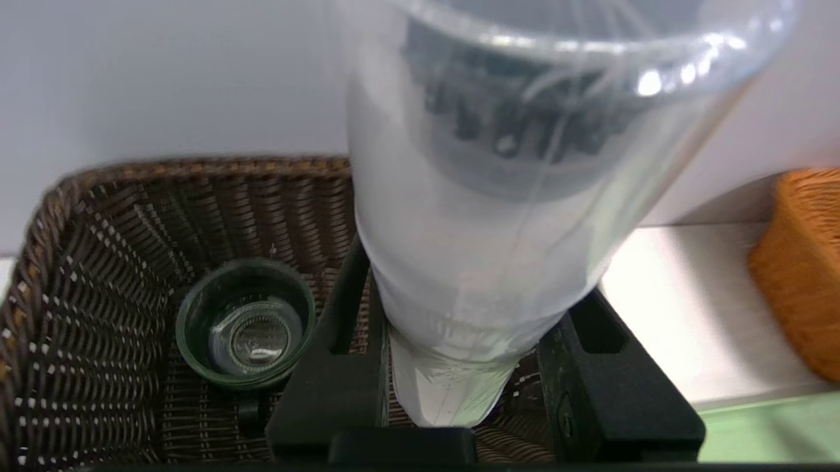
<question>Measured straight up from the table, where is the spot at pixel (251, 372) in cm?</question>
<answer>5.2 cm</answer>
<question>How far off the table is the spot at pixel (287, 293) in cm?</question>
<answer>5.9 cm</answer>
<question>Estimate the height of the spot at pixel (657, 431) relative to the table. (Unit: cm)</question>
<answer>22.8 cm</answer>
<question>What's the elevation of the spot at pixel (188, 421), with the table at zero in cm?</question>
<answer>1.5 cm</answer>
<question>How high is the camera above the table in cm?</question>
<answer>31.5 cm</answer>
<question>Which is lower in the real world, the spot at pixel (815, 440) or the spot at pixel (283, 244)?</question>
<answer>the spot at pixel (815, 440)</answer>
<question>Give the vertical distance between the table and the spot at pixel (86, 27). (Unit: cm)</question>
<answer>19.5 cm</answer>
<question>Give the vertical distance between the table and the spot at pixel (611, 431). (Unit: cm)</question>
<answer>22.7 cm</answer>
